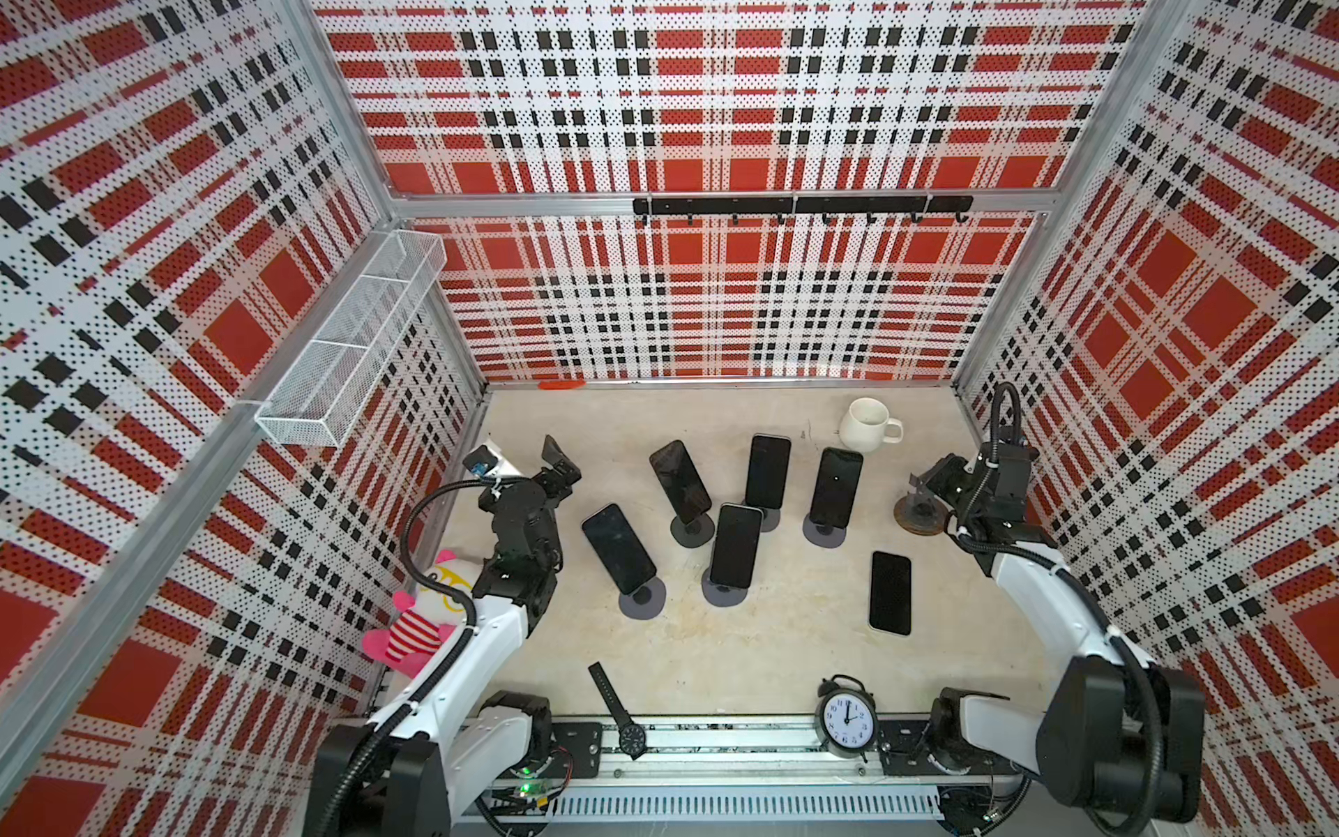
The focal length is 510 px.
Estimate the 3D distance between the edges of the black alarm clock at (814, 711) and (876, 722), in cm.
9.1
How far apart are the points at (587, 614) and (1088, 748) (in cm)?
70.0
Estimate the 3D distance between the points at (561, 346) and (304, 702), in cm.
79.0
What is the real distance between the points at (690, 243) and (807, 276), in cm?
25.6
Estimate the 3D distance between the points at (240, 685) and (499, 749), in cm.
34.2
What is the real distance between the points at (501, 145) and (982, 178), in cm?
82.9
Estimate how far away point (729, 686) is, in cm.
81.3
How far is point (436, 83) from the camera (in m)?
0.781
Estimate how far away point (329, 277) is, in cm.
78.6
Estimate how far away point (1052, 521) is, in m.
0.970
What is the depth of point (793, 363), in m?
1.273
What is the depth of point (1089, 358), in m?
0.872
